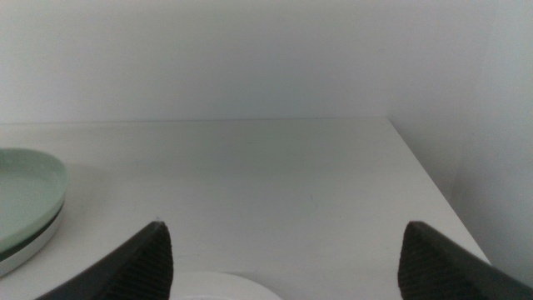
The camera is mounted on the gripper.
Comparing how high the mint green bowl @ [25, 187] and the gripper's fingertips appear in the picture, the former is higher.
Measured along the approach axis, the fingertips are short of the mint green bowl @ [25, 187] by 31 cm.
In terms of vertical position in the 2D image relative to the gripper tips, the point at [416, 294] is further down.
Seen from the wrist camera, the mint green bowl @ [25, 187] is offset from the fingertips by 30 cm left.
